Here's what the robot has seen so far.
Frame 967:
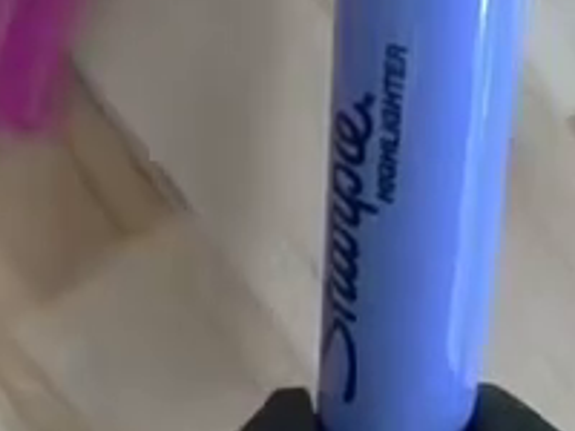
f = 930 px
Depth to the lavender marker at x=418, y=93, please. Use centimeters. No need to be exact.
about 8 centimeters
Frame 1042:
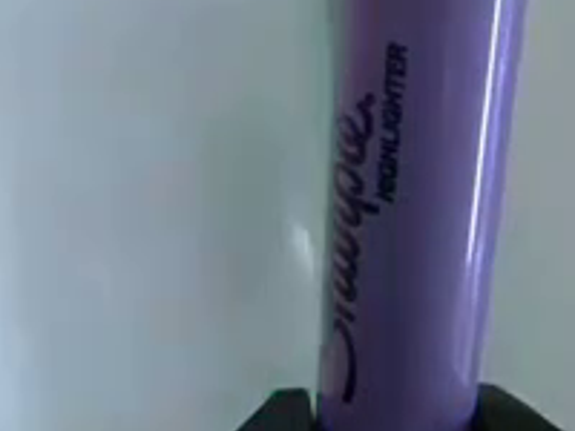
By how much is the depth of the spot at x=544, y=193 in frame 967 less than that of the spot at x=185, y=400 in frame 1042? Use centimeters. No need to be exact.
8 centimeters
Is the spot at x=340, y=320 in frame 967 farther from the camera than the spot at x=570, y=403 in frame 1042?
no
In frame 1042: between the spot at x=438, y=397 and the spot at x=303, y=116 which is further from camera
the spot at x=303, y=116
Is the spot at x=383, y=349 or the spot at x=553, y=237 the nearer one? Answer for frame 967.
the spot at x=383, y=349
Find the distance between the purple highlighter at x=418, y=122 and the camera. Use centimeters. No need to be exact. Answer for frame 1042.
about 9 centimeters
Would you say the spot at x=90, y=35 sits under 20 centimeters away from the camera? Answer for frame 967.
yes
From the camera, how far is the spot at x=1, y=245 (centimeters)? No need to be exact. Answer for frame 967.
about 12 centimeters
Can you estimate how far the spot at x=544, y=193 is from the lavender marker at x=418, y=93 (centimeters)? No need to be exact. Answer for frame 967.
about 4 centimeters
